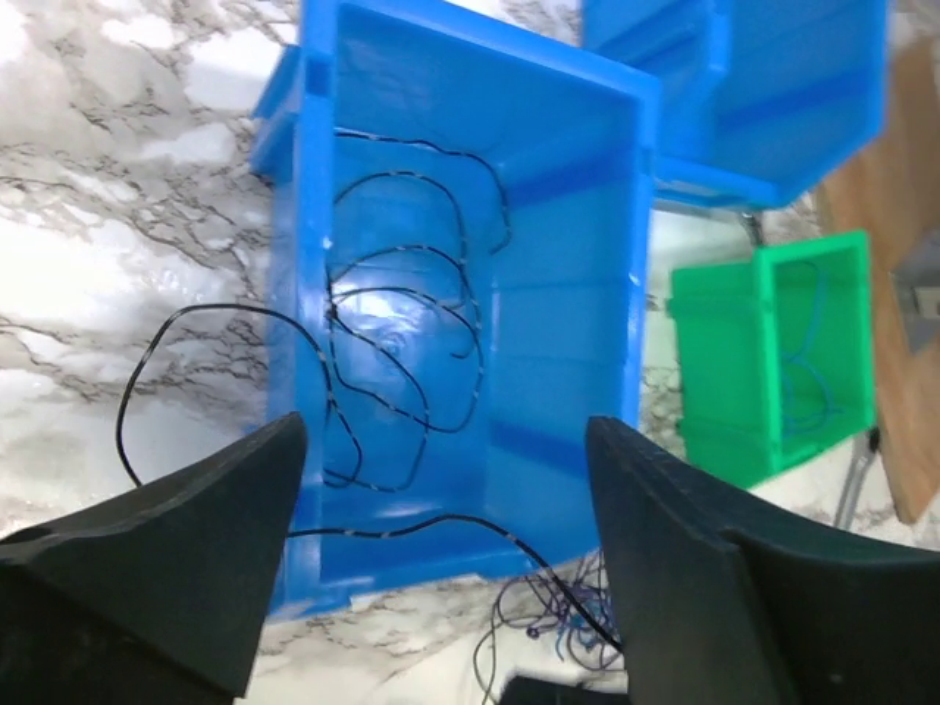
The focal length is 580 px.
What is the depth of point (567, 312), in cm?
28.2
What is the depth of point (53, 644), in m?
0.06
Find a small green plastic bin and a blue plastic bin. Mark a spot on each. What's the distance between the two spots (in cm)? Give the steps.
Small green plastic bin: at (814, 385), depth ≈ 43.9 cm
Blue plastic bin: at (533, 124), depth ≈ 27.5 cm
Gap in the image plane ≈ 26.9 cm
Depth gap = 43.9 - 27.5 = 16.4 cm
Straight-line distance = sqrt(gap in the image plane^2 + depth gap^2) = sqrt(26.9^2 + 16.4^2) = 31.5 cm
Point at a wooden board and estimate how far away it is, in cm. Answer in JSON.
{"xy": [883, 194], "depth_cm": 52.6}
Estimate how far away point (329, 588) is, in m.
0.25
